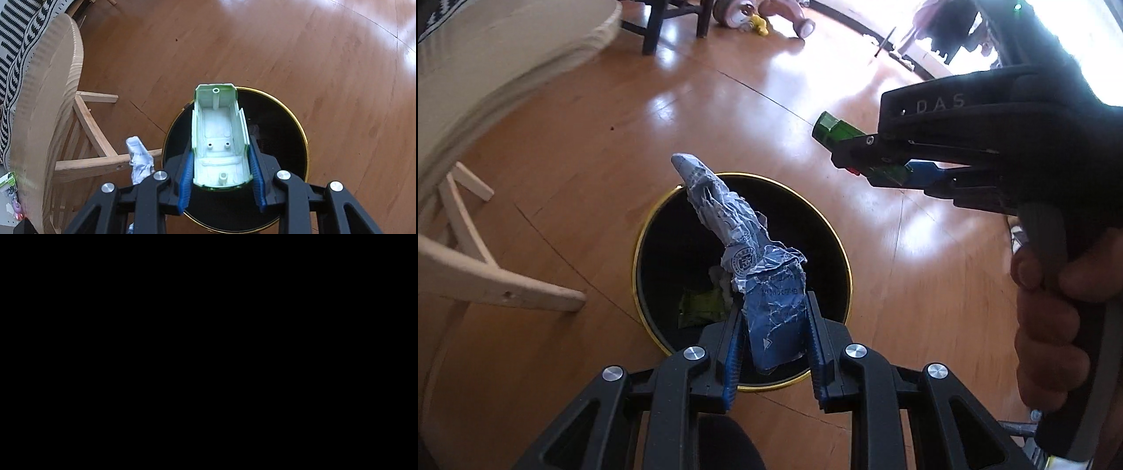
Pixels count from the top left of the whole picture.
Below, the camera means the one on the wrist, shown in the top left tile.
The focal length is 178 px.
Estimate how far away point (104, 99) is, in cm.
63.2
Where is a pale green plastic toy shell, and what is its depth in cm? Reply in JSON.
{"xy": [218, 137], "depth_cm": 12.1}
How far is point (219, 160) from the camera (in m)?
0.106
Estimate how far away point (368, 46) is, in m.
0.478
